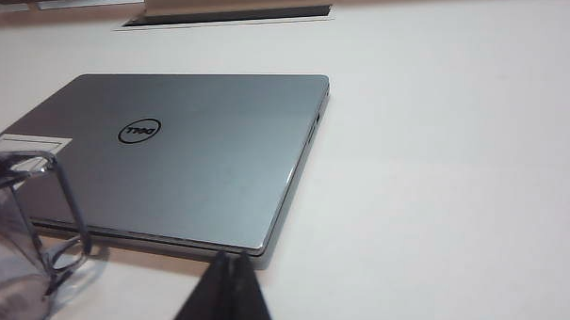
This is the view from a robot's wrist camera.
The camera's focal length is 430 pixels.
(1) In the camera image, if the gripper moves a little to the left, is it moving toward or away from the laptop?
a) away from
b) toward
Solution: b)
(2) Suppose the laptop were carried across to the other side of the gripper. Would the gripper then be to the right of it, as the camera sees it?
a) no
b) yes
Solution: a)
